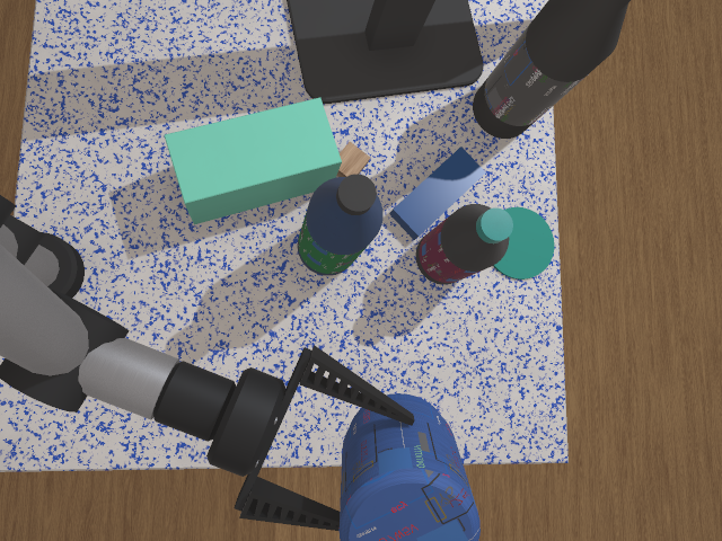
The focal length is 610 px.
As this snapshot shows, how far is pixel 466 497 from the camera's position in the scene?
1.218 ft

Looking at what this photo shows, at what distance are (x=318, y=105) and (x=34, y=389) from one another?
371 mm

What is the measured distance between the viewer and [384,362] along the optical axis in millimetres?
669

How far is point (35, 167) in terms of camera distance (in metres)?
0.64

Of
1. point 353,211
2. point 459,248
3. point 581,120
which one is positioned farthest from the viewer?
point 581,120

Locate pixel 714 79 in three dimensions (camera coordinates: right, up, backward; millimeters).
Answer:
(1120, 606, -1930)

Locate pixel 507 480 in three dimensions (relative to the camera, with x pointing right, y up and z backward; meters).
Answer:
(0.389, -0.560, -1.621)

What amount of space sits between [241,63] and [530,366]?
478 millimetres

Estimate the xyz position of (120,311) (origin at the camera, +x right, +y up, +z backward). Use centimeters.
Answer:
(-25.0, -4.3, -63.2)

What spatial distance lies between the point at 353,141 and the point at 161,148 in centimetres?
21.3

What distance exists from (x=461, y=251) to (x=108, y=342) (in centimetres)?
32.0

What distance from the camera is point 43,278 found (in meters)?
0.57

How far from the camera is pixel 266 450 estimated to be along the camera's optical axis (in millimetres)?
417

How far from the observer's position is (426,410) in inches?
17.76

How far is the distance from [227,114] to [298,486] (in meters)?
1.11

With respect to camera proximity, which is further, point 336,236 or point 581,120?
point 581,120

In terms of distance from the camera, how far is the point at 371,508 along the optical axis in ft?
1.21

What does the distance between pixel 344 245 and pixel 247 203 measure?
0.17 m

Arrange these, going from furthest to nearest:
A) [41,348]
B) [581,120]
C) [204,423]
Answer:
[581,120]
[204,423]
[41,348]

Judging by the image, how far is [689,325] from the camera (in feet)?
5.84

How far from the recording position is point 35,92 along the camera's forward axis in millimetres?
653

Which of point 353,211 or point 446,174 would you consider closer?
point 353,211
